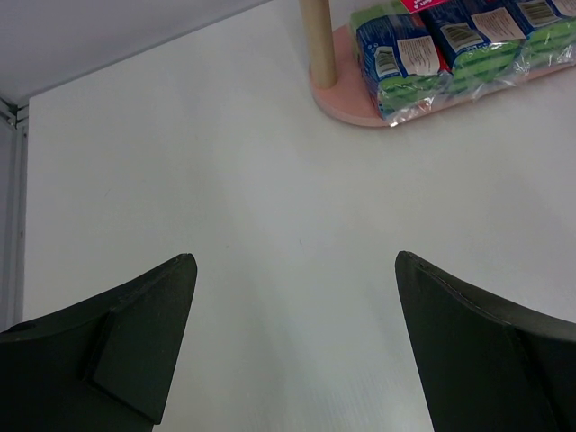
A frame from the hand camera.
Camera view: the wooden post left or right of the gripper?
right

How much more forward travel do the fingers need to be level with the wooden post, in cm?
31.9

